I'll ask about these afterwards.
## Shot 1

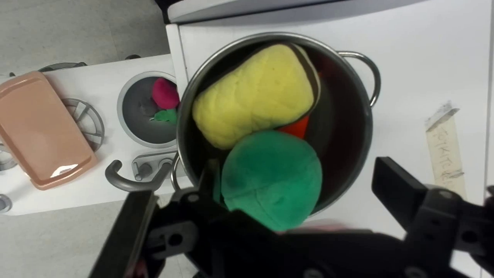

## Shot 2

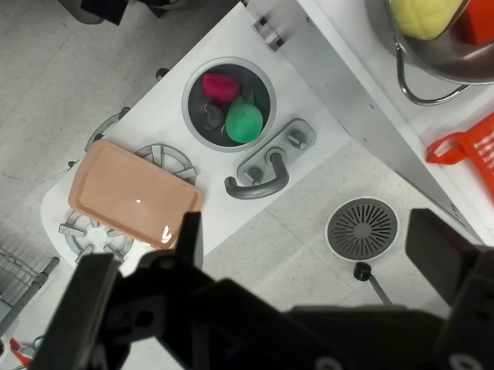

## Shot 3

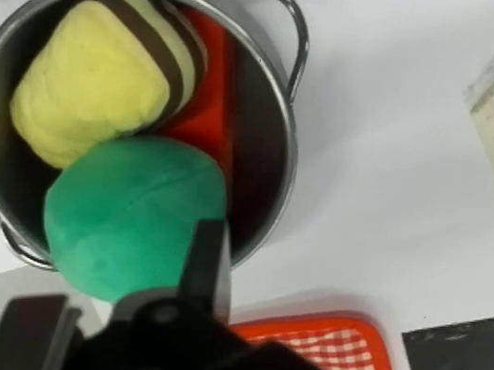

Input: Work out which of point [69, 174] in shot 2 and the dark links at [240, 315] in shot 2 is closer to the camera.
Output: The dark links at [240, 315] in shot 2.
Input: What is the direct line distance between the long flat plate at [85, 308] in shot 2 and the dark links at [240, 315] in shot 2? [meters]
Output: 0.039 m.
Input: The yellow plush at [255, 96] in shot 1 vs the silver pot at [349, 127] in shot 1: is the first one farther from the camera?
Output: Nope.
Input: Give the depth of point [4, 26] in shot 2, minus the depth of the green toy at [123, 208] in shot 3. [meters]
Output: 0.783 m.
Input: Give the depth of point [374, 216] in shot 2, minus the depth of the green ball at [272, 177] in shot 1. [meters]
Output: 0.998 m.
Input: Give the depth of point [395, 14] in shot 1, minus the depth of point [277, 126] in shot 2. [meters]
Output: -0.439 m.
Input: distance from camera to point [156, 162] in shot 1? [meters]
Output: 0.596 m.
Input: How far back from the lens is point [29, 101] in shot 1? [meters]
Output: 0.556 m.
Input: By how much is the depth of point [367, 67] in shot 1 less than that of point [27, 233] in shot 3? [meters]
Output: 0.049 m.
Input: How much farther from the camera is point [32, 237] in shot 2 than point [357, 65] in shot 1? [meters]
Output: 1.029 m.
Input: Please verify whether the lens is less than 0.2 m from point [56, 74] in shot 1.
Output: Nope.
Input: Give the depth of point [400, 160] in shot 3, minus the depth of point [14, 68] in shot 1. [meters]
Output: -0.707 m.
